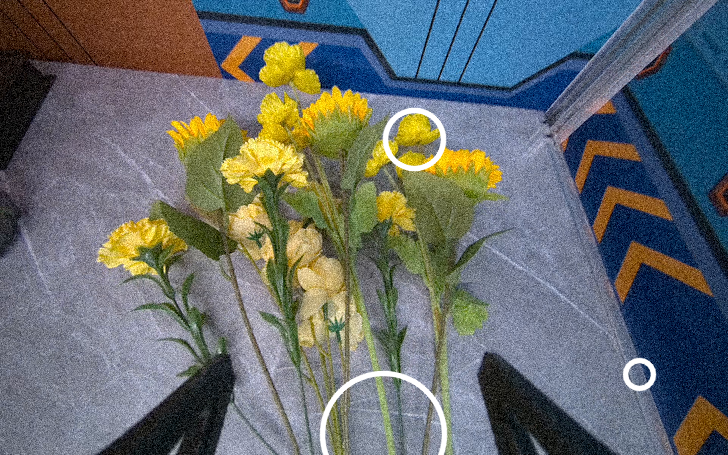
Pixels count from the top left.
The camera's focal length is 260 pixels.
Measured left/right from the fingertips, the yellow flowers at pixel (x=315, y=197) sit 4.8 cm left.
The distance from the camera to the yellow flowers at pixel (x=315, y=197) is 28.4 cm.
